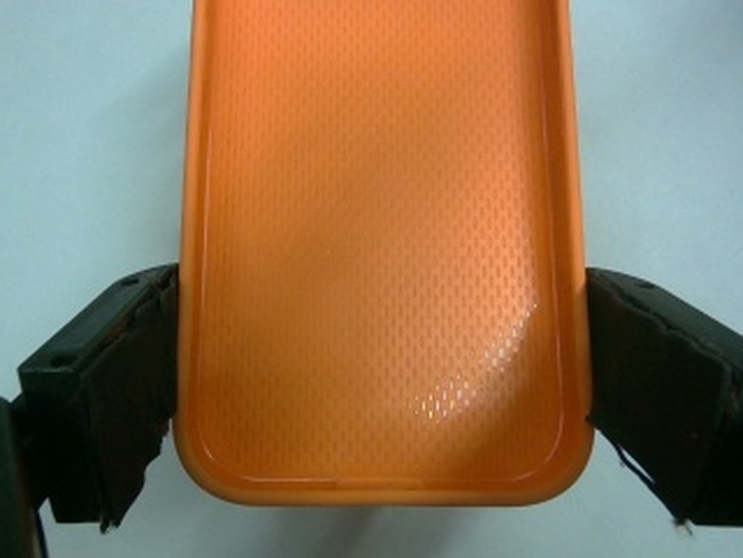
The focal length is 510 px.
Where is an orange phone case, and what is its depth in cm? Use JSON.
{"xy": [384, 380], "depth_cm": 8.9}
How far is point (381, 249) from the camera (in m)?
0.092
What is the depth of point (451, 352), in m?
0.089
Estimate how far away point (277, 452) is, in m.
0.087
